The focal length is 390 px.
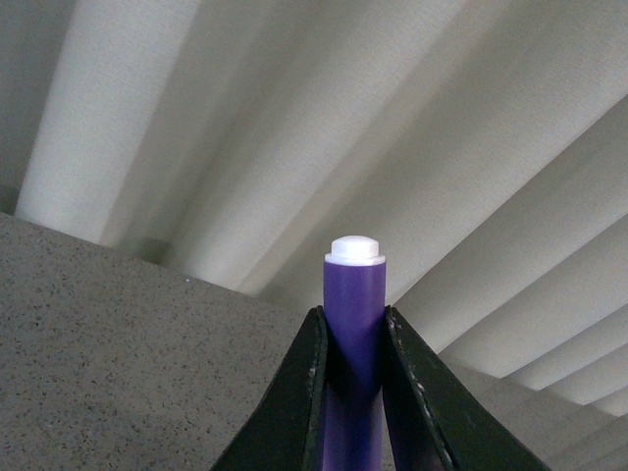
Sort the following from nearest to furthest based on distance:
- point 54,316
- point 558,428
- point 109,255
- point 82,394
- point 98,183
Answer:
point 82,394, point 54,316, point 98,183, point 109,255, point 558,428

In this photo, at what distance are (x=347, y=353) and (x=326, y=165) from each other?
244 mm

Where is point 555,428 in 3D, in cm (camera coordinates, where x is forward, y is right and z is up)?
(65.9, 41.1, -31.8)

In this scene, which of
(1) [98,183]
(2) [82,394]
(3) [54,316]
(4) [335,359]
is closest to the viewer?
(4) [335,359]

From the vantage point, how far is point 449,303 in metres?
0.494

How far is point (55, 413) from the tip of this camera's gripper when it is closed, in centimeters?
22.6

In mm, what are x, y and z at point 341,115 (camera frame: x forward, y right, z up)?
(294, 21, 95)

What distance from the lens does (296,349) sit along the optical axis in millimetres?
81

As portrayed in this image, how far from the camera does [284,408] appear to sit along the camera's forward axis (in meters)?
0.065

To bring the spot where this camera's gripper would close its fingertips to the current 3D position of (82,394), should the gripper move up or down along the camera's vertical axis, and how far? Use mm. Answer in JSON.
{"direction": "down", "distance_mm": 77}

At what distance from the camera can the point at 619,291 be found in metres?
0.488

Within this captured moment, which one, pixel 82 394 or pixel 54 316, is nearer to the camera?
pixel 82 394

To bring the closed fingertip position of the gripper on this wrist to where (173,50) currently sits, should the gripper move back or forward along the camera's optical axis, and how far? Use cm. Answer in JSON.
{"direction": "forward", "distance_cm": 14.7}

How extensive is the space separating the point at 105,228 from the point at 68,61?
0.445 feet

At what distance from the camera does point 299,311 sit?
485 millimetres

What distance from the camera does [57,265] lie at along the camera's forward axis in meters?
0.306

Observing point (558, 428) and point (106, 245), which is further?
point (558, 428)

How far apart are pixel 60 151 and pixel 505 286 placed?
47.0 centimetres

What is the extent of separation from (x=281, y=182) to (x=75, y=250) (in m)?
0.182

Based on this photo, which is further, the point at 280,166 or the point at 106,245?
the point at 106,245

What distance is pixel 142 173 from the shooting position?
0.314m

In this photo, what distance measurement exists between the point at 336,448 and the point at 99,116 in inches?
10.93

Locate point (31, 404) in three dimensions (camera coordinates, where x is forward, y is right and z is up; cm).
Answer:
(23.0, -16.7, -9.7)

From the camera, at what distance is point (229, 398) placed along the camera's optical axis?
1.019ft

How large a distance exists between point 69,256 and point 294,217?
0.621ft

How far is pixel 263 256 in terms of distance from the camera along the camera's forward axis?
38.0 centimetres

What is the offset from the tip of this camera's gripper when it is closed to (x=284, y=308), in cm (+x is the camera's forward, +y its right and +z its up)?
(33.4, -4.2, -5.3)
